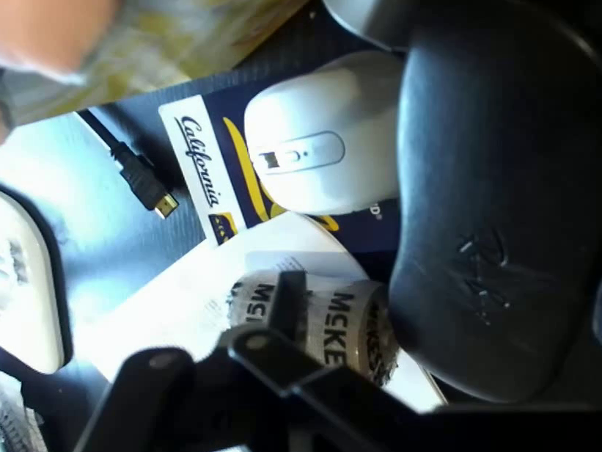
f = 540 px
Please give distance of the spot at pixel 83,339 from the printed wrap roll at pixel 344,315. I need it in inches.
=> ~11.2 in.
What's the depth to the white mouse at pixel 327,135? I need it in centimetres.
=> ~20.6 cm.
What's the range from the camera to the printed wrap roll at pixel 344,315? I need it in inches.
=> ~9.5 in.
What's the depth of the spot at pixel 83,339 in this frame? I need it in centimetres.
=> ~44.6 cm.
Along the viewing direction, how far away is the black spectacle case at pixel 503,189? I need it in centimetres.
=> ~13.6 cm.
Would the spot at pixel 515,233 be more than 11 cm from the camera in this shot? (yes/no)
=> Yes.
